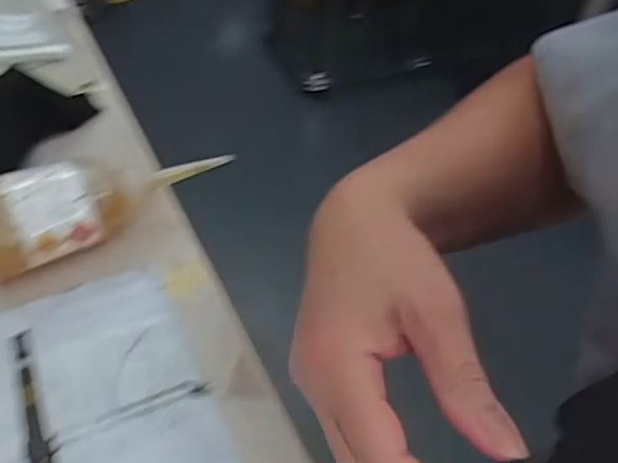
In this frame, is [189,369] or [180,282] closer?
[189,369]

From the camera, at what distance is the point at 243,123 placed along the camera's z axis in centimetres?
163.8

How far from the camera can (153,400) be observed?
1.120 ft

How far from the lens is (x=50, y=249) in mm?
360

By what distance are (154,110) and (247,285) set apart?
65.9cm

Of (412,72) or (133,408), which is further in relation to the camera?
(412,72)

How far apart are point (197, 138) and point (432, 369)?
4.842 feet

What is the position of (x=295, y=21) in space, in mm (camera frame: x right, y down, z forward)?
(-49, -626, 1795)

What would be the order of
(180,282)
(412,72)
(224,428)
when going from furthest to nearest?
(412,72), (180,282), (224,428)

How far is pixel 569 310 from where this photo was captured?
1.171 ft

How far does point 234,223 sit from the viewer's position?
185.5cm

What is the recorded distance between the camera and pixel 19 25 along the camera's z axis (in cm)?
53.6

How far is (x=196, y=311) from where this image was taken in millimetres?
377

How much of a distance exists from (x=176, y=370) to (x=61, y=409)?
0.221ft

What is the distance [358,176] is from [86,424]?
197mm

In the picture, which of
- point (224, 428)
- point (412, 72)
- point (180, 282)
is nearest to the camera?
point (224, 428)

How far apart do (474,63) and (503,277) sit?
1497mm

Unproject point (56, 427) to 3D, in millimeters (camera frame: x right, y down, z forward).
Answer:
(-139, 107, 325)

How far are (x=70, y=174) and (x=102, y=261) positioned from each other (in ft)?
0.210

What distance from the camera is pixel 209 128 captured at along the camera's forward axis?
1629 mm

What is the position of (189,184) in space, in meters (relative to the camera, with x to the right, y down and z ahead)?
(-0.354, -0.137, 1.738)

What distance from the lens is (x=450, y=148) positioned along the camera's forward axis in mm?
329
